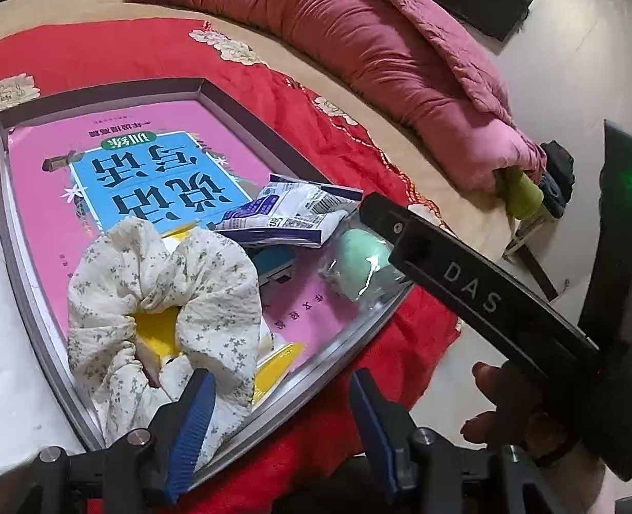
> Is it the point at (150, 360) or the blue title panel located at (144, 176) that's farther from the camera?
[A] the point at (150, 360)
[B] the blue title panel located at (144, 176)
[B] the blue title panel located at (144, 176)
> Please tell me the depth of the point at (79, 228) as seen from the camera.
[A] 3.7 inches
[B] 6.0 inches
[B] 6.0 inches
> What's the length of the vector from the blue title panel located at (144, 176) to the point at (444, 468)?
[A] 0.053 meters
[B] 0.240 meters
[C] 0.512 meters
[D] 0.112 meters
[B] 0.240 meters
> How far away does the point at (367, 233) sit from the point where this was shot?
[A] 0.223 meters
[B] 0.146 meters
[A] 0.223 meters
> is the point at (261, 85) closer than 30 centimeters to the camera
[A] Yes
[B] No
[B] No
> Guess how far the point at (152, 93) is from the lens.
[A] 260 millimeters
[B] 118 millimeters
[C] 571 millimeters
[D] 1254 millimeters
[A] 260 millimeters
